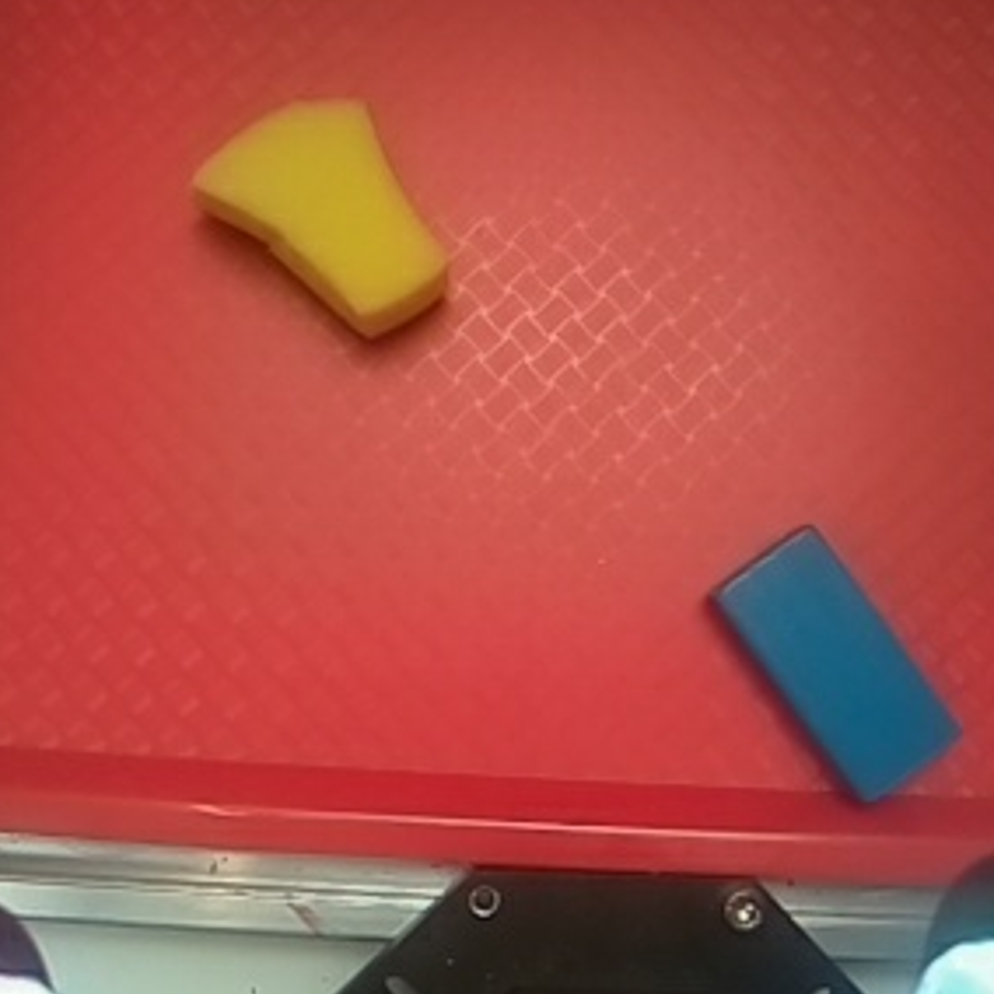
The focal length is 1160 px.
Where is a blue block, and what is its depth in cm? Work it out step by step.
Pixel: (838, 663)
Edges: (758, 556), (916, 775)
Size in pixels = sqrt((916 - 758)^2 + (775 - 556)^2) = 270 px
Actual size ≈ 6.3 cm
Depth = focal length * actual size / size in pixels = 1160 * 6.3 / 270 = 27.1 cm
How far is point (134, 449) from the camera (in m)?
0.29
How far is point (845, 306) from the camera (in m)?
0.29
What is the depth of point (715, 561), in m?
0.29
